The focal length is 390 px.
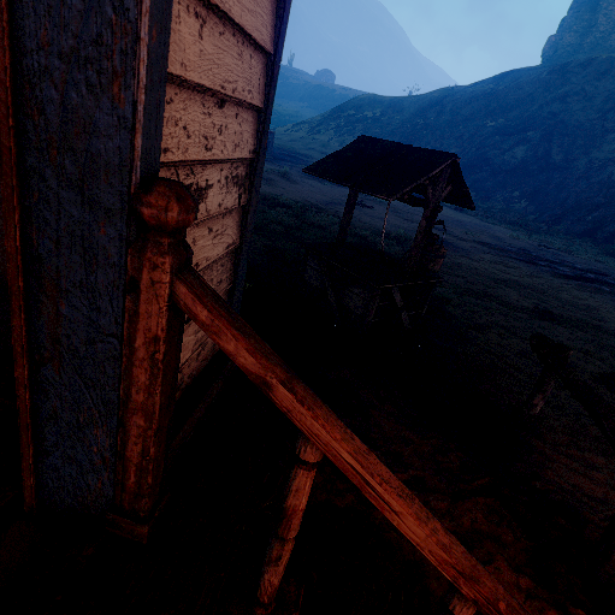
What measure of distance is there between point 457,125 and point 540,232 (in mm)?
19558

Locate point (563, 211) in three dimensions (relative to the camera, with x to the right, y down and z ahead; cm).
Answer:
(1510, -579, 2330)

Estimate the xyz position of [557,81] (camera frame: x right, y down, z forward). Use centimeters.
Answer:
(2166, -1979, 3372)

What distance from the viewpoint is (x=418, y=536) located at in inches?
37.8

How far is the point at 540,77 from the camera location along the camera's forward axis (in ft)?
116

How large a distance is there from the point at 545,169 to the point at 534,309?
2584 cm

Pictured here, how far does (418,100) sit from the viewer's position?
142ft

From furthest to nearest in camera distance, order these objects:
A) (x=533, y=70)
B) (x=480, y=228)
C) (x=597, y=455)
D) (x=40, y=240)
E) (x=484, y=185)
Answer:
(x=533, y=70)
(x=484, y=185)
(x=480, y=228)
(x=597, y=455)
(x=40, y=240)

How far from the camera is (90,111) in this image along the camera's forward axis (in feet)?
2.29

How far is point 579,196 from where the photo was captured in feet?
78.2

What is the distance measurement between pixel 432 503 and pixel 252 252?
5.18 m

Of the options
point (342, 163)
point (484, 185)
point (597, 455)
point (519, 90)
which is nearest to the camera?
point (597, 455)

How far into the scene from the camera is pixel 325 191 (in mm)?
17298

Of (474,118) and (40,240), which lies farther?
(474,118)

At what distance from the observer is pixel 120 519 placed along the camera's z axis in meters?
1.10

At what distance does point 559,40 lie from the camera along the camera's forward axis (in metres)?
45.9

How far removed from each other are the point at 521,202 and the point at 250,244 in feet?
82.2

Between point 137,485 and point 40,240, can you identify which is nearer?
point 40,240

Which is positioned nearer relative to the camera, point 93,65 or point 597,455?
point 93,65

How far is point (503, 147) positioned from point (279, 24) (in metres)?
35.0

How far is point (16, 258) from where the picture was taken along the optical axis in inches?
32.8

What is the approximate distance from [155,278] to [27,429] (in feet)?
2.09

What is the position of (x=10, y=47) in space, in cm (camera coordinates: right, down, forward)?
(-55, -49, 67)
